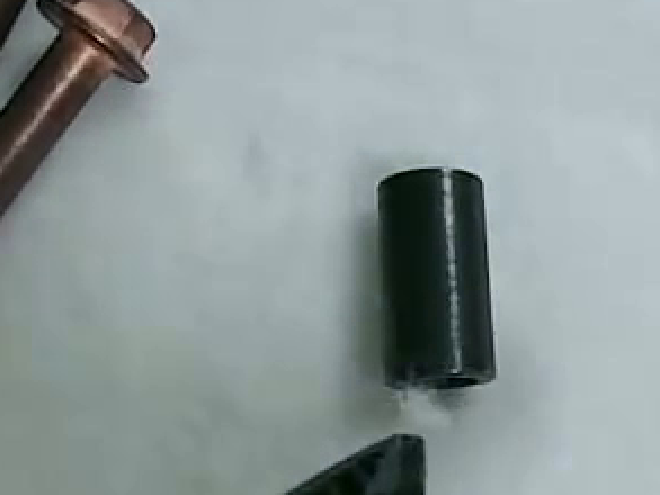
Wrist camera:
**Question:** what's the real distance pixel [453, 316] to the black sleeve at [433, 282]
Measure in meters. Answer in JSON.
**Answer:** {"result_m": 0.006}

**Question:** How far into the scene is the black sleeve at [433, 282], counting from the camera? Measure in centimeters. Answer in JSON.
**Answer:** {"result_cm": 15.9}

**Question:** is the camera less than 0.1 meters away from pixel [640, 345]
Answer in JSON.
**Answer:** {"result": false}

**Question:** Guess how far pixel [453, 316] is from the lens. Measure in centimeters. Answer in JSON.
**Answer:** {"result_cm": 15.7}

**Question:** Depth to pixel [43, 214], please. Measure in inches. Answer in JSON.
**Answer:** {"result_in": 7.2}

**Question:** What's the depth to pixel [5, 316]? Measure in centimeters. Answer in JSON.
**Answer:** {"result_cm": 18.0}

